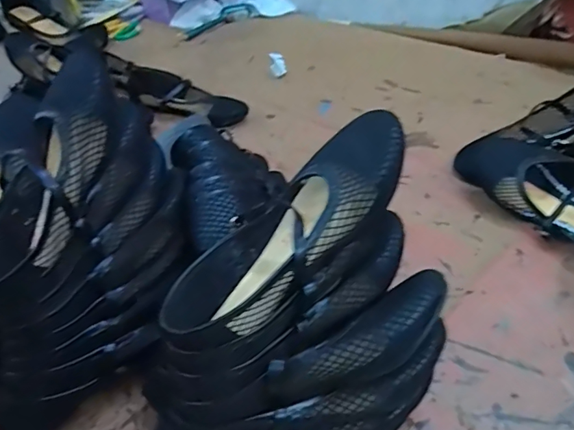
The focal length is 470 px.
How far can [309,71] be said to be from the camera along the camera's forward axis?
1.024 metres

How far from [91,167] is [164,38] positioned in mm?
888

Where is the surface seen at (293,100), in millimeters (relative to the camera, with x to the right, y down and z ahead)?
(12, -225, 930)

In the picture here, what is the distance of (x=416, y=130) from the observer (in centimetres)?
81.0

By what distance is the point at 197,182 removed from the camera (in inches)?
18.29

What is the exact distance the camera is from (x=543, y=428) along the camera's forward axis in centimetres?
40.2

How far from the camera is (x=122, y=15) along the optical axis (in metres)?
1.315

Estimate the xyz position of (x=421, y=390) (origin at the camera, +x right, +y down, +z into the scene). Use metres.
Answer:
(0.110, 0.144, 0.376)

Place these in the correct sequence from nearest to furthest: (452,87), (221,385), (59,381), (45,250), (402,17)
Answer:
(221,385), (45,250), (59,381), (452,87), (402,17)

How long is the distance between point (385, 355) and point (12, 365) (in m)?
0.331

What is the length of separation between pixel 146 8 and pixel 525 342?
1.260 metres

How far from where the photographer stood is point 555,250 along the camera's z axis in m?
0.549

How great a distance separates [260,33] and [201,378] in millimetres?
1018

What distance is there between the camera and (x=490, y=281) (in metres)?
0.530

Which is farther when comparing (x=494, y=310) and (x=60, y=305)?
(x=494, y=310)

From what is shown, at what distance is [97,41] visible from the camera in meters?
1.176

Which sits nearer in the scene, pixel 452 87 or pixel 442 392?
pixel 442 392

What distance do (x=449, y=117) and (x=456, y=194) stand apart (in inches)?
8.45

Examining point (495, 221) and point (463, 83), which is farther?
point (463, 83)

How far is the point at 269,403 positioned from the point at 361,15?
1063mm

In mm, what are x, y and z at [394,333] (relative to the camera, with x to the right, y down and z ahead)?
(77, 85, 329)

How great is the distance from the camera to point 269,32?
3.862 ft

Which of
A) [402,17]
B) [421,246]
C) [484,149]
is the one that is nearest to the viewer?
[421,246]
